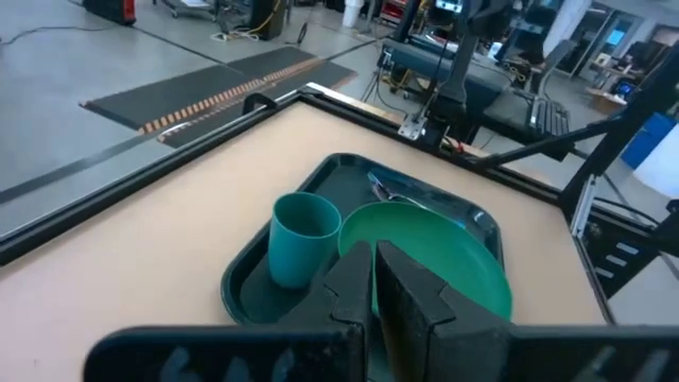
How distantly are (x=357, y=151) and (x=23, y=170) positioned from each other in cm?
178.5

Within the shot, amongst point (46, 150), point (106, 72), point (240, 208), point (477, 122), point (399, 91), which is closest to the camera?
point (240, 208)

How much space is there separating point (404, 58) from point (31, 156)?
188.0cm

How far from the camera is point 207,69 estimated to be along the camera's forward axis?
302.3 cm

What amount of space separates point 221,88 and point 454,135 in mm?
2395

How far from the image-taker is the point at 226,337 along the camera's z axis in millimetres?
35

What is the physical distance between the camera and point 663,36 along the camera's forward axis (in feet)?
11.70

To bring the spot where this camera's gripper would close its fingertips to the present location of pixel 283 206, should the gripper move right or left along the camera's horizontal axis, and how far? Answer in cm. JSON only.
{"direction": "left", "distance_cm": 7.9}

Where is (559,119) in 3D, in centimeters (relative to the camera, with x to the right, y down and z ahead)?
(73.9, -25.5, 116.0)

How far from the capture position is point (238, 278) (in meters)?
0.41

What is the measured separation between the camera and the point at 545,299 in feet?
1.78

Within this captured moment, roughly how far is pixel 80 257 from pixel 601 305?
770mm

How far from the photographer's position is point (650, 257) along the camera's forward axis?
0.79 metres

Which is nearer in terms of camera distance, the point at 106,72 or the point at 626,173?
the point at 106,72

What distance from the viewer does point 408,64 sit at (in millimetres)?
1188

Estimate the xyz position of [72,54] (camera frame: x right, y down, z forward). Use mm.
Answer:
(-2102, -1087, 2645)

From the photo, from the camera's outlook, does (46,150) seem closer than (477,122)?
No

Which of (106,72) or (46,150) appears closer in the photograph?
(46,150)

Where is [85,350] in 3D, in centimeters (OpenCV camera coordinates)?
(-25.0, 15.2, 33.0)

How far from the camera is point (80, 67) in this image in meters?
2.52

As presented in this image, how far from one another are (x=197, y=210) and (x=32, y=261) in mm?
190

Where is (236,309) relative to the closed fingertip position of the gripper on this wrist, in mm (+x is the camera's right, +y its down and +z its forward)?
(-125, 105, 259)

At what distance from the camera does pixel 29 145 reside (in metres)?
1.77

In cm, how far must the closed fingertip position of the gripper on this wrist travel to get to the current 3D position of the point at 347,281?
3.5

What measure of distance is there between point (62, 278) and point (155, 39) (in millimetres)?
3643

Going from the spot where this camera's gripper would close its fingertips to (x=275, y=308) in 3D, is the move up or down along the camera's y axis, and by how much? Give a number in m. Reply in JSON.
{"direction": "down", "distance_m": 0.115}

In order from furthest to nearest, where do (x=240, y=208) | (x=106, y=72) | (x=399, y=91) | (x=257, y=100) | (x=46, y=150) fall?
(x=399, y=91)
(x=106, y=72)
(x=46, y=150)
(x=257, y=100)
(x=240, y=208)
